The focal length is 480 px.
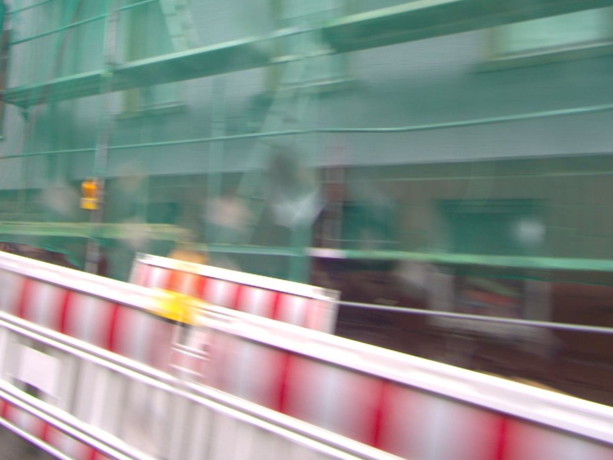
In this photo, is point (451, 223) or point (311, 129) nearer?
point (451, 223)

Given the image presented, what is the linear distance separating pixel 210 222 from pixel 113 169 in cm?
248

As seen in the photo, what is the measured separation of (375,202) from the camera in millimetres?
4299

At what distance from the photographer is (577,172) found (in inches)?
163

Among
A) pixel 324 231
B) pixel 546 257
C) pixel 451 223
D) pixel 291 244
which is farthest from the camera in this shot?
pixel 324 231

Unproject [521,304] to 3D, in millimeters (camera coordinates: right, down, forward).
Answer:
(1954, 662, 4766)

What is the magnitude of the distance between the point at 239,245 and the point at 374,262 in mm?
1417

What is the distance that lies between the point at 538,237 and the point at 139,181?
14.6 feet

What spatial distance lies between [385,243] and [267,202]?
4.37ft

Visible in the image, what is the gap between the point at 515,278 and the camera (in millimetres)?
4312

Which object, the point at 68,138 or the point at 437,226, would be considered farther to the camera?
the point at 68,138

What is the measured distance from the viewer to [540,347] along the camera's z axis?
14.8 ft

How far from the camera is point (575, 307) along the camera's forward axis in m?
4.31

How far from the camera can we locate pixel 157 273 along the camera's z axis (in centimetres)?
474

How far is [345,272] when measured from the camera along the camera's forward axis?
4.60 m

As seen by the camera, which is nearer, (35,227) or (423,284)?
(423,284)

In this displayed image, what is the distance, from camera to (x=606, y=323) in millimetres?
4213

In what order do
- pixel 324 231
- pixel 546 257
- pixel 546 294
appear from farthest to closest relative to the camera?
1. pixel 324 231
2. pixel 546 294
3. pixel 546 257

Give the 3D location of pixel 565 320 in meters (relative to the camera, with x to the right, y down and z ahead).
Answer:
(2.11, 0.72, 4.31)

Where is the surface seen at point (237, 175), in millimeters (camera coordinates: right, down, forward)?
(-800, -599, 5488)

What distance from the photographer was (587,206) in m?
4.19

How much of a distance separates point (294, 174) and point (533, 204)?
2240 millimetres

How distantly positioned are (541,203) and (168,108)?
15.0 feet
